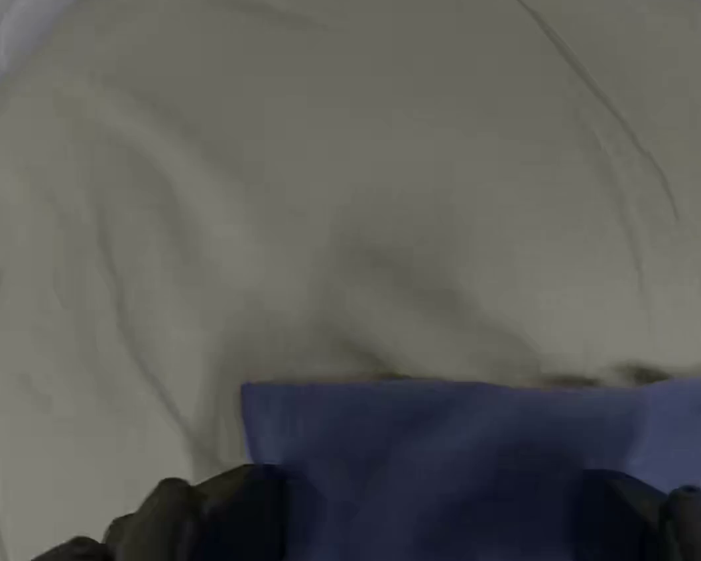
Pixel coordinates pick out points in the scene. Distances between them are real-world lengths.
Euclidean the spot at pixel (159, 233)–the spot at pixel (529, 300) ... 14.9 centimetres
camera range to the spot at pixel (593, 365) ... 10.5 centimetres
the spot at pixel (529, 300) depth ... 11.9 centimetres
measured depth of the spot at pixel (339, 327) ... 12.2 centimetres
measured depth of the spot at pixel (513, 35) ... 21.1 centimetres
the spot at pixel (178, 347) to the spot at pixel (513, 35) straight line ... 27.1 centimetres
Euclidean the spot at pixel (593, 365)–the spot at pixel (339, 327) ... 8.7 centimetres
